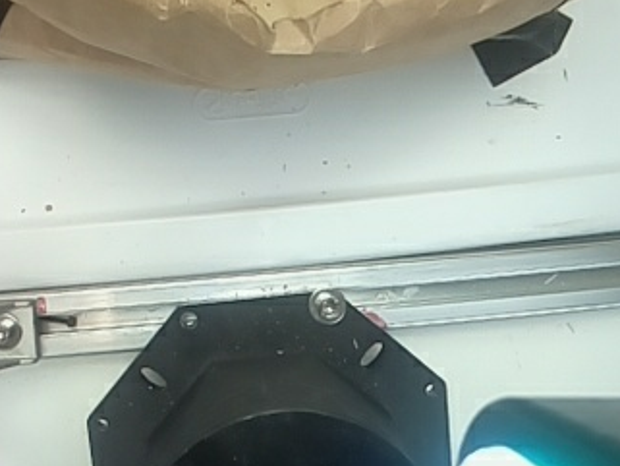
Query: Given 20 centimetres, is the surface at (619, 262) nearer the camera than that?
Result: no
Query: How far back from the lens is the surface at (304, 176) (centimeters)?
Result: 27.7
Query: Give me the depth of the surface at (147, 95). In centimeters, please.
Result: 26.5
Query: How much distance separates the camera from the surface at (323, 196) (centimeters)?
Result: 27.8
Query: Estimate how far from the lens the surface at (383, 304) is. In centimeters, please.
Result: 28.1
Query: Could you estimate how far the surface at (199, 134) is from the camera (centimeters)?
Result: 26.9
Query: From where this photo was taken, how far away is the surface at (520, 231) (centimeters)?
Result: 29.4
